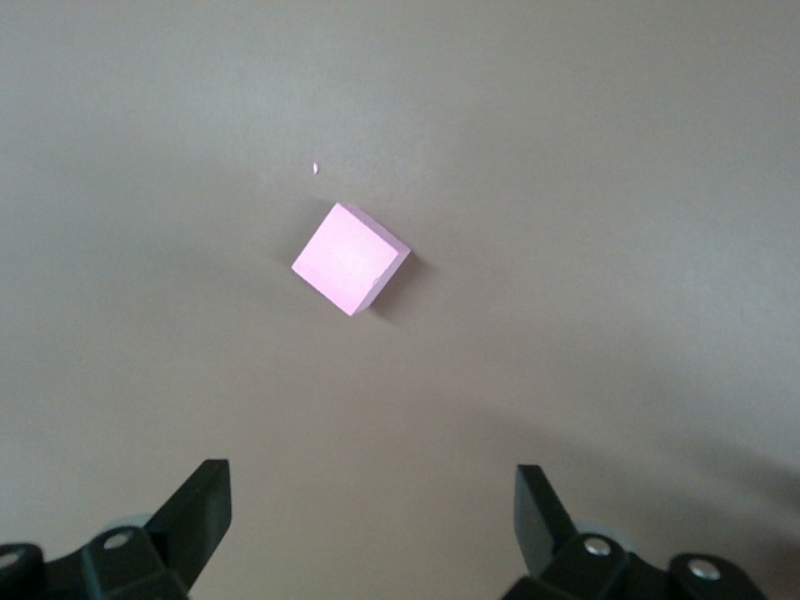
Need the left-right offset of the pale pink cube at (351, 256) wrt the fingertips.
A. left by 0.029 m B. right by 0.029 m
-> A
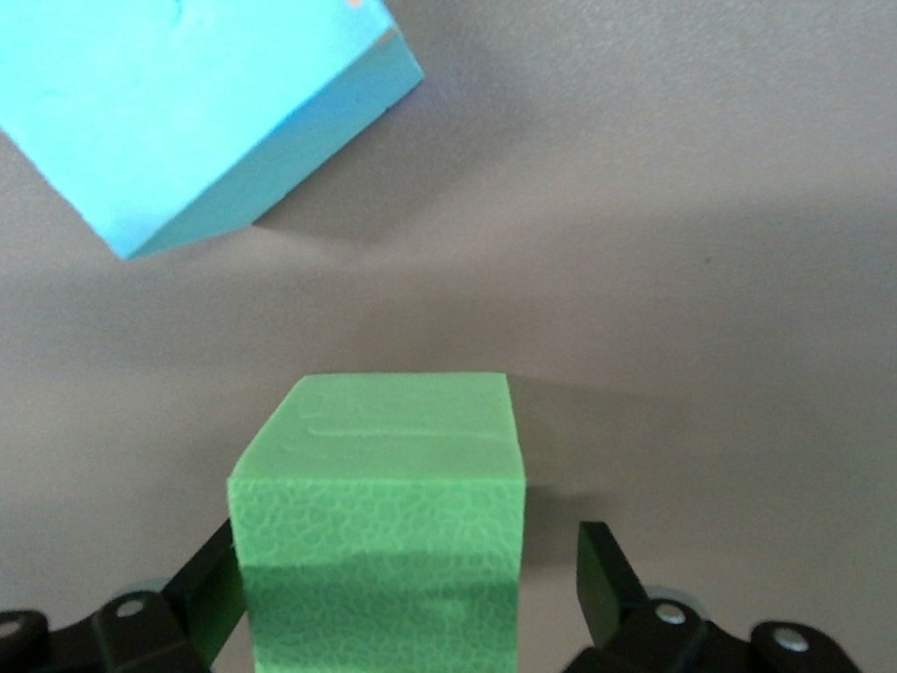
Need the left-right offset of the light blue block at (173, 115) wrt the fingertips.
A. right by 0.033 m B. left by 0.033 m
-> B
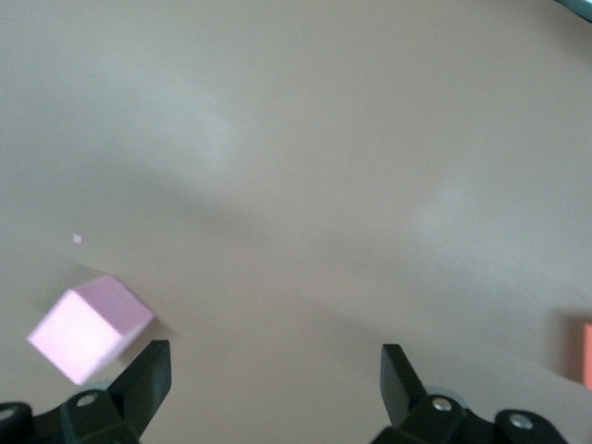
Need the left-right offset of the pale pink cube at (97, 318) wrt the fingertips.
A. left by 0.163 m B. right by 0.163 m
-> A
